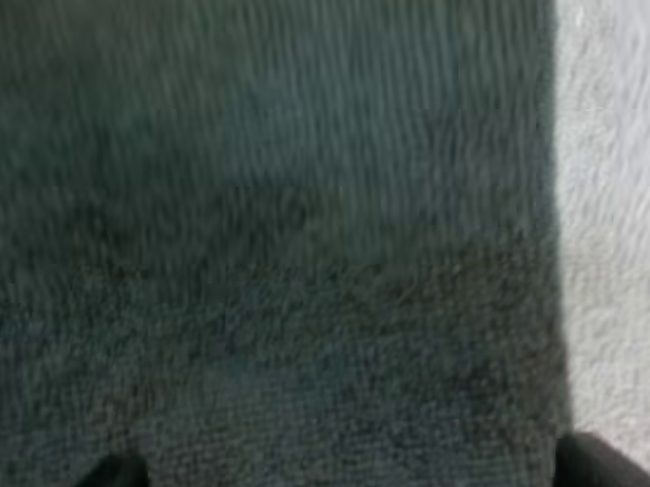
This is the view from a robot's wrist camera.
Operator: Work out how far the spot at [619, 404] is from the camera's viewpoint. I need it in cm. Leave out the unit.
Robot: 14.0
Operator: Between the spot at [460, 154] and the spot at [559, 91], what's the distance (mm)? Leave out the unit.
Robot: 19
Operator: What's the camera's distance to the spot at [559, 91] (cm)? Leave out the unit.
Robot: 12.2
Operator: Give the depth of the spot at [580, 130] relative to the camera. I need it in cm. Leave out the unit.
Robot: 12.5
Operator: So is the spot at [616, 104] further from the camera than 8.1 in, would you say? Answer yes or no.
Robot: No.
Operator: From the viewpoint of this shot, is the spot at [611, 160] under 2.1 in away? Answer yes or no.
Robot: No.
